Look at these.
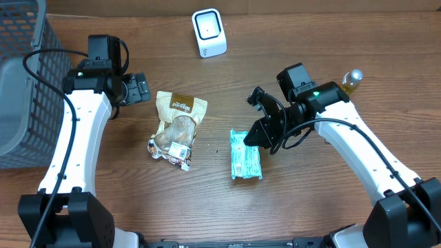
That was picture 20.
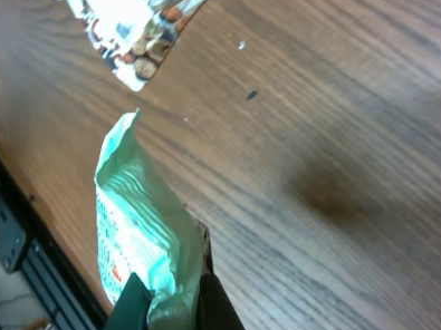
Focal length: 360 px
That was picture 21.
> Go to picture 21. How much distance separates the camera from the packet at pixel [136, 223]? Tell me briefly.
The range from the camera to the packet at pixel [136, 223] is 0.09 m.
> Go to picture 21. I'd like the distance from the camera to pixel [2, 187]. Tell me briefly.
The estimated depth of pixel [2, 187] from the camera is 0.39 m.
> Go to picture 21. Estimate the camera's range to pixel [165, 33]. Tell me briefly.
The camera sees pixel [165, 33] at a depth of 0.26 m.
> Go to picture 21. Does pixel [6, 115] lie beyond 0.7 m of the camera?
no
